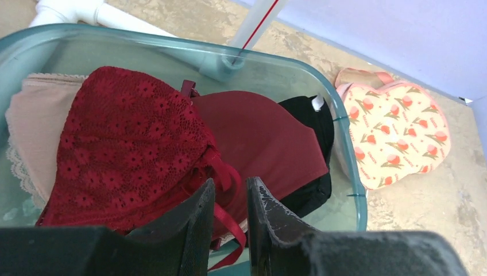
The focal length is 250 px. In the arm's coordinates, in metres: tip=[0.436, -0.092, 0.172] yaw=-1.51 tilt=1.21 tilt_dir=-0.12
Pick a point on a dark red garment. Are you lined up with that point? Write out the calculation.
Dark red garment: pixel (139, 154)
Spot straight below the gripper: (181, 203)
Error right in the image ≈ -0.053 m
Error up in the image ≈ 0.027 m
Image right, in the arm's axes = (cos(yaw), sin(yaw)) = (cos(-1.51), sin(-1.51)) = (0.061, -0.998)
Image up, in the arm's axes = (-sin(yaw), cos(yaw)) = (0.998, 0.061)
Move = error right * image right + error up * image up = -0.053 * (0.061, -0.998) + 0.027 * (0.998, 0.061) = (0.024, 0.055) m
Goal = tip + move = (0.436, -0.092) + (0.024, 0.055) = (0.460, -0.037) m
Distance to move = sqrt(0.024^2 + 0.055^2) = 0.060 m
Lined up (within 0.02 m)? 0.060 >= 0.02, so no
